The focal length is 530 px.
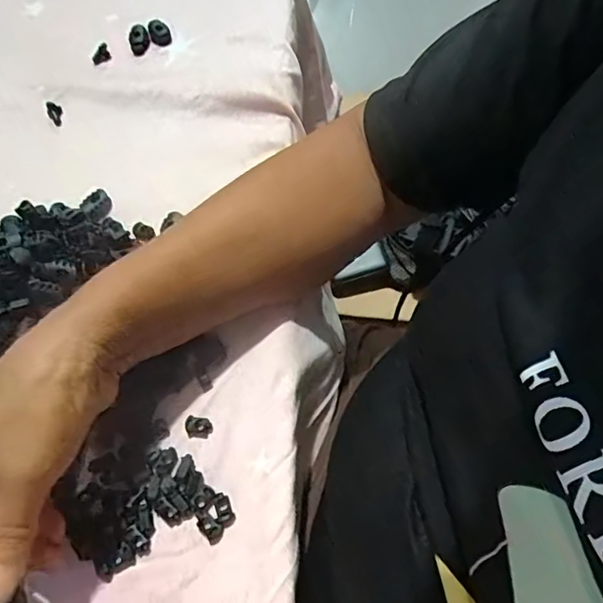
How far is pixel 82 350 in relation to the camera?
0.827ft

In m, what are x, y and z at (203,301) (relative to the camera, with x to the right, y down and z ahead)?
(-0.055, 0.000, 0.299)

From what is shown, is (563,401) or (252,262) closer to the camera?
(563,401)

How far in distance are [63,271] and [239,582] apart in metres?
0.213

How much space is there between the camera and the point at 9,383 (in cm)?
24.1

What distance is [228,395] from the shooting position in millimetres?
333

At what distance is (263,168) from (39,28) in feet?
1.627

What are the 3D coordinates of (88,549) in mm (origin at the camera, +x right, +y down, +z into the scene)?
(-121, 141, 299)

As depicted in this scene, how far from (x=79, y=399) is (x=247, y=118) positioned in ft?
0.870

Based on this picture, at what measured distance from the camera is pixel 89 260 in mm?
345

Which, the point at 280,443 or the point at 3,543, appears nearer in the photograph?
the point at 3,543

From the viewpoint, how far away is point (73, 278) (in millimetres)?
333

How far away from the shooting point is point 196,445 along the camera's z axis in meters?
0.320

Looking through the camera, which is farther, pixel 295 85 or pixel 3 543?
pixel 295 85

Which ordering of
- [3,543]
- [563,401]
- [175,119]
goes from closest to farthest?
[563,401], [3,543], [175,119]

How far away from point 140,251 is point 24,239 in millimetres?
108

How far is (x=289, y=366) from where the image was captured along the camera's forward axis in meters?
0.340

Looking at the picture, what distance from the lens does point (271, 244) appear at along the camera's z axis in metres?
0.315

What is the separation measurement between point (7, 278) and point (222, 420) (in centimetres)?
16.2

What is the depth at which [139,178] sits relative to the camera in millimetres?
418

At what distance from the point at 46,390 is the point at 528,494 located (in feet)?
0.673

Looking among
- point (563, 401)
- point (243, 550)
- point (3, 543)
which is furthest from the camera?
point (243, 550)

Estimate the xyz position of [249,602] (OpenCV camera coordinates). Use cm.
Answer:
(-2.8, 16.3, 28.5)
